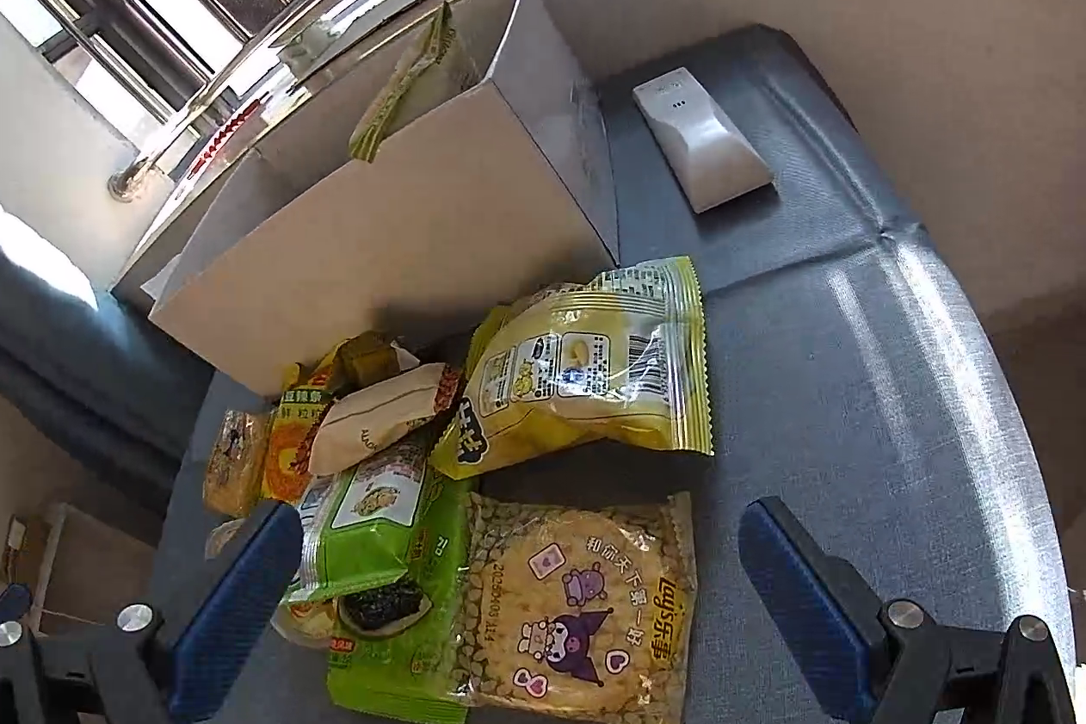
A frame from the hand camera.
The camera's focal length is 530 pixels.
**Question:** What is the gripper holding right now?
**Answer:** The gripper isn't holding anything.

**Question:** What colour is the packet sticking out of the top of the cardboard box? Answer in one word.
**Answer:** Green

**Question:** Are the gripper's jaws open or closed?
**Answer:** Wide open

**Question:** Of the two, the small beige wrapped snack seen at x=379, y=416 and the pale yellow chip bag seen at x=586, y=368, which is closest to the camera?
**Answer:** The pale yellow chip bag is the nearer one.

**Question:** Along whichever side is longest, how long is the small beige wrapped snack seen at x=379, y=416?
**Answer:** I'd put the small beige wrapped snack seen at x=379, y=416 at 76 mm.

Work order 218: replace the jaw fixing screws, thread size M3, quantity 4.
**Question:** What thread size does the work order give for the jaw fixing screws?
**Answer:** M3

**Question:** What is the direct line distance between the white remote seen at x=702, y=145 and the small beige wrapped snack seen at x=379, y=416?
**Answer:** approx 201 mm

